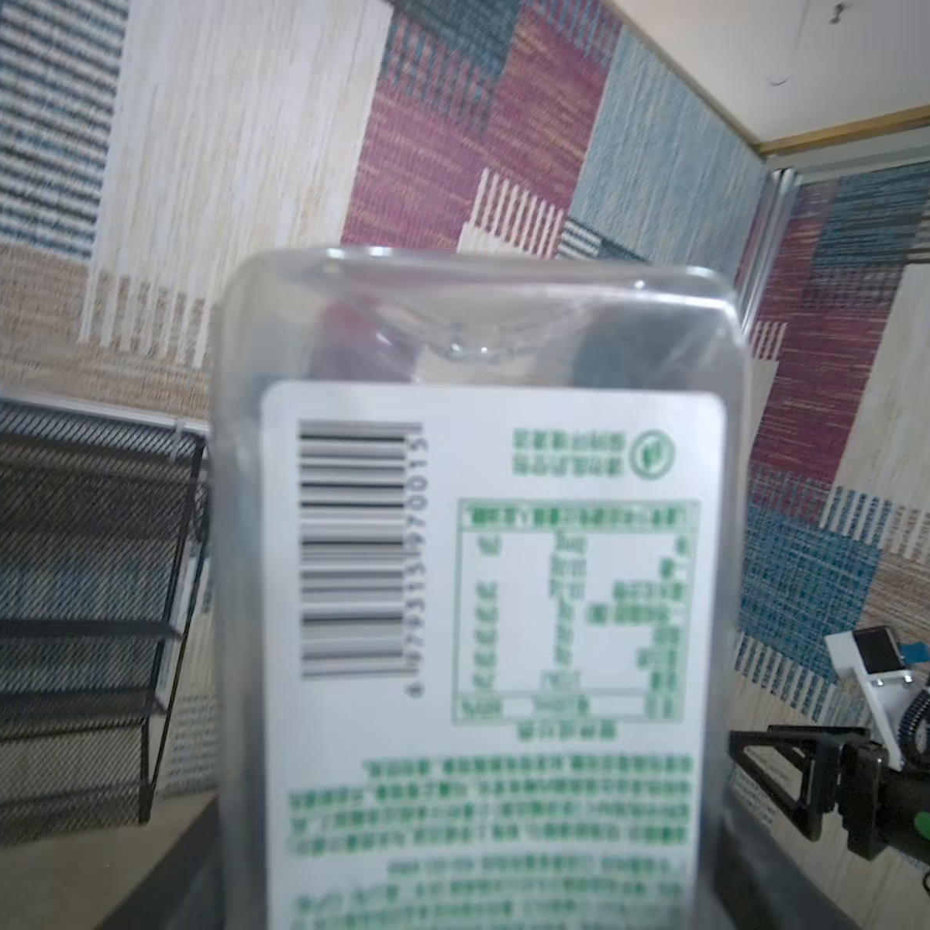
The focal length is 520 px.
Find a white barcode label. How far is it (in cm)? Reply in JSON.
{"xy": [353, 453], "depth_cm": 5.6}
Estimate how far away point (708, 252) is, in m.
0.826
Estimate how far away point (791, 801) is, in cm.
37.7
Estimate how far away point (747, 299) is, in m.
0.885
